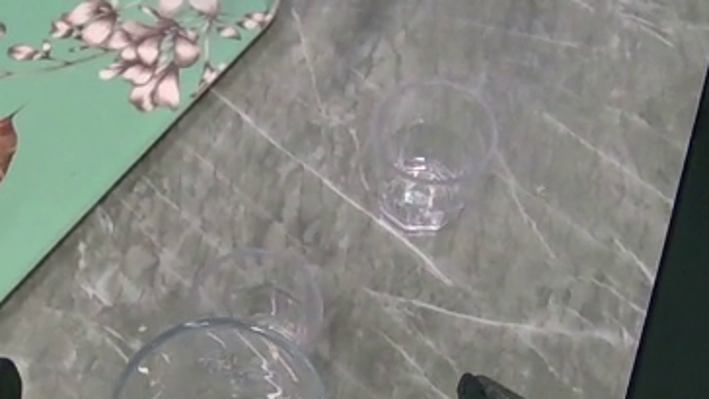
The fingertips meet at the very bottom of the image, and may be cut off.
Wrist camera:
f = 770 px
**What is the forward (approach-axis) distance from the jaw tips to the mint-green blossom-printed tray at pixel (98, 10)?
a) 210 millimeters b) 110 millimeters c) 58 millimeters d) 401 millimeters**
d

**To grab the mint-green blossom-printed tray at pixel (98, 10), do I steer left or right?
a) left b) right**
a

